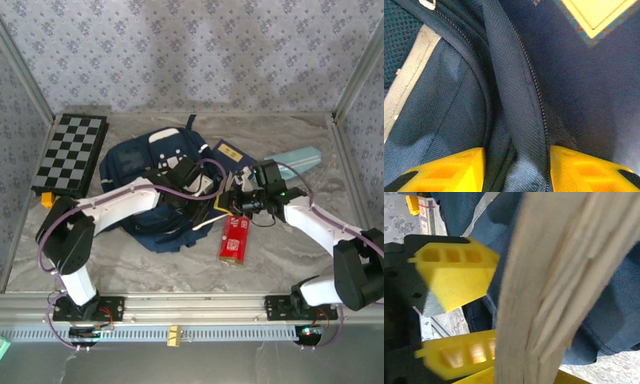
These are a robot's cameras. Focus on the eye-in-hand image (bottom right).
When you look at this picture and think about how far things are from the camera, which would you say is nearer, the spot at (425, 236) or the book near (579, 255)?
Answer:
the book near (579, 255)
In this picture, how far from the camera is the spot at (416, 269), in inches?
Answer:
5.5 inches
Depth comparison between the spot at (572, 294) and the spot at (419, 242): which is farther?
Answer:
the spot at (419, 242)
Looking at this photo, what's the depth of the spot at (412, 352), in inches?
Answer:
4.5 inches
How far off is the spot at (416, 269) from the book near (579, 255), in inches?
Answer:
4.2 inches
Estimate the distance from the camera to the spot at (412, 322). Measure in inches.
Answer:
6.6 inches
depth of the spot at (420, 277)
Measure in inches.
Answer:
5.8 inches
